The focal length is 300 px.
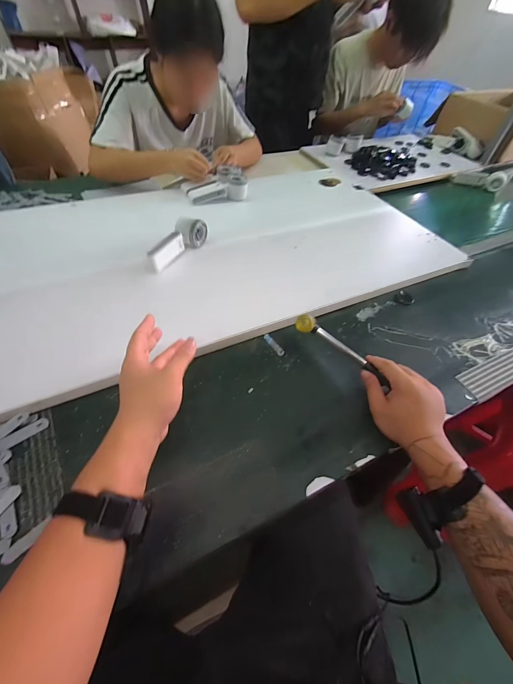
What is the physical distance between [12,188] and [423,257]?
3.981ft

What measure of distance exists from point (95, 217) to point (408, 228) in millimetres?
788

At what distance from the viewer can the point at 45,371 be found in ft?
1.719

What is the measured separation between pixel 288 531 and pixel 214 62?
1047mm

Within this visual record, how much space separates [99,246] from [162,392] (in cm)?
45.2

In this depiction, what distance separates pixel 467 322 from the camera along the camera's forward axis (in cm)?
61.2

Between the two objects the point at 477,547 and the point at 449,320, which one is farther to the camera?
the point at 449,320

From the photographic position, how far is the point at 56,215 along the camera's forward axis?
69.5 cm

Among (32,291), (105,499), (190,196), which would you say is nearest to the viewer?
(105,499)

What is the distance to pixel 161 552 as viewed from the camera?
13.20 inches

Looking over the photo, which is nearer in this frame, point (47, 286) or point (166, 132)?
point (47, 286)

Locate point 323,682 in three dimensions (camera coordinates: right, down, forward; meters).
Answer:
(0.082, 0.418, 0.366)

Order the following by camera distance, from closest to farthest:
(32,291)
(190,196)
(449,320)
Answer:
(32,291)
(449,320)
(190,196)

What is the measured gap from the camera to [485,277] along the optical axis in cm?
70.6

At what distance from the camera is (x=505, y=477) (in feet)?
2.317

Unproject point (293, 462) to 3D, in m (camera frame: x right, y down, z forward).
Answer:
(0.052, 0.166, 0.411)

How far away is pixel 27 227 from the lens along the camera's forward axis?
0.665 metres

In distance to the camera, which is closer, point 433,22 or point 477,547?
point 477,547

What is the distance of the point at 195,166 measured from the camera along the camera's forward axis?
80.3 centimetres

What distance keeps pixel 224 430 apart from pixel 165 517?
0.129m

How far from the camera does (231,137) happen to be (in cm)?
102.4

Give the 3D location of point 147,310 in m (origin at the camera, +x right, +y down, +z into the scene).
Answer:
(-0.246, -0.071, 0.671)

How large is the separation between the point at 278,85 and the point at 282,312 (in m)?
0.900
